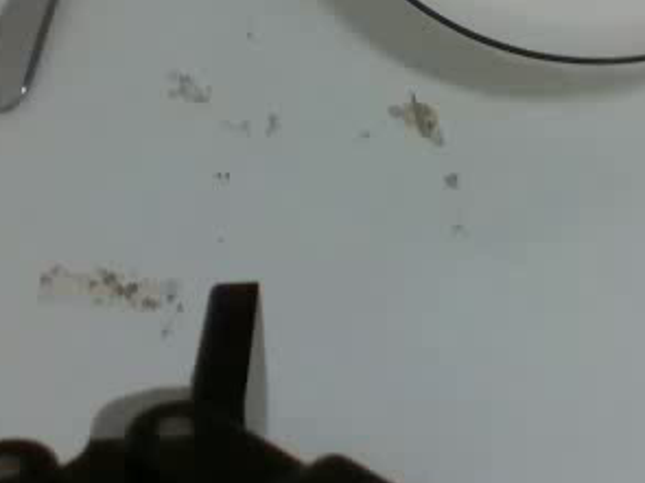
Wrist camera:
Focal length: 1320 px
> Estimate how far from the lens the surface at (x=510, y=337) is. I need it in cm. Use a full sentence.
The estimated depth of the surface at (x=510, y=337) from the camera is 40.7 centimeters.
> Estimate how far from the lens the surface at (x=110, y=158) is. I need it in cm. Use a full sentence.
The estimated depth of the surface at (x=110, y=158) from the camera is 43.1 centimeters.
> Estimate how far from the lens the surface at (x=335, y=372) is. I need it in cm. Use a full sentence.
The estimated depth of the surface at (x=335, y=372) from the camera is 40.6 centimeters.
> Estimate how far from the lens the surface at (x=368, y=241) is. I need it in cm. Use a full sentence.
The estimated depth of the surface at (x=368, y=241) from the camera is 41.9 centimeters.
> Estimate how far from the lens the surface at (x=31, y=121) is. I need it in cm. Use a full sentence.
The estimated depth of the surface at (x=31, y=121) from the camera is 43.7 centimeters.
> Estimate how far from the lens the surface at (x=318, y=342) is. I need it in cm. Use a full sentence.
The estimated depth of the surface at (x=318, y=342) from the camera is 40.9 centimeters.
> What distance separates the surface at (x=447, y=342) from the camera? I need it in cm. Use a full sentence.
Seen from the camera, the surface at (x=447, y=342) lies at a depth of 40.7 centimeters.
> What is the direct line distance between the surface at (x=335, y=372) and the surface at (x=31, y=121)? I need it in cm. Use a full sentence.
Measured in 3D, the distance from the surface at (x=335, y=372) to the surface at (x=31, y=121) is 13.2 centimeters.
